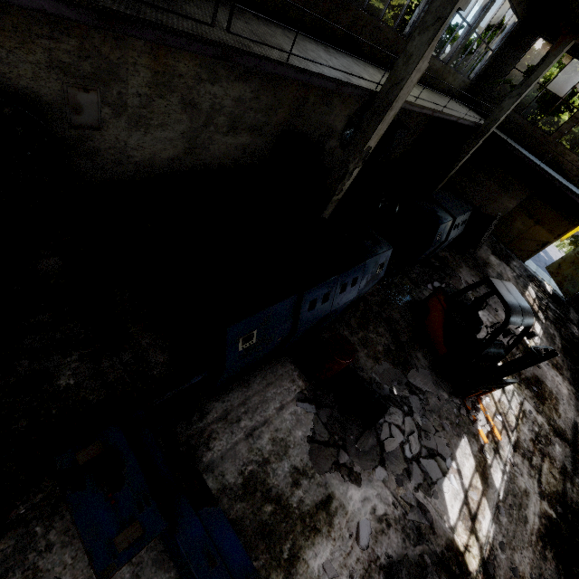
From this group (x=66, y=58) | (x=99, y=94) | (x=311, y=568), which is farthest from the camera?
(x=99, y=94)

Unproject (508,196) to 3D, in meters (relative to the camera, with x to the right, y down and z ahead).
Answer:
(12.20, -5.16, 16.09)

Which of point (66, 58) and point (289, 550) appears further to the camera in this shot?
point (66, 58)

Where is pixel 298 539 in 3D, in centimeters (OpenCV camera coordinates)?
(14, 374, 432)

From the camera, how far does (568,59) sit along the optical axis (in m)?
18.6

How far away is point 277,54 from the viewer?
467 centimetres

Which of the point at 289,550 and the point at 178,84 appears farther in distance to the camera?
the point at 178,84

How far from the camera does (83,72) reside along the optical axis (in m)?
5.14

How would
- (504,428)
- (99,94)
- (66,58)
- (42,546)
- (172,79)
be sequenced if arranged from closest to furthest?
(42,546) < (66,58) < (99,94) < (172,79) < (504,428)

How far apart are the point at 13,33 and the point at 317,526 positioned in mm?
8777

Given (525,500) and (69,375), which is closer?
(69,375)

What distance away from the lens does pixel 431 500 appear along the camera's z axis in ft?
18.3

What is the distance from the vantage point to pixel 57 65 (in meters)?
4.86

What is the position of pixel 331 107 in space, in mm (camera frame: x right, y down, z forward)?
(1436, -6223, 9883)

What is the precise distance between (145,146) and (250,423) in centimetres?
661

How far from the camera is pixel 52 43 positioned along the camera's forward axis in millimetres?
4629

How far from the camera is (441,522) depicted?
213 inches

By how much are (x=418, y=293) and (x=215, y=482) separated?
328 inches

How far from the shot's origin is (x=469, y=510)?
5805mm

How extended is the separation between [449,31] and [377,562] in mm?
31896

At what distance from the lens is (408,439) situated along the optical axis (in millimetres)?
5949

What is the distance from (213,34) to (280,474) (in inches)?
257

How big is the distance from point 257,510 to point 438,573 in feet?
11.0
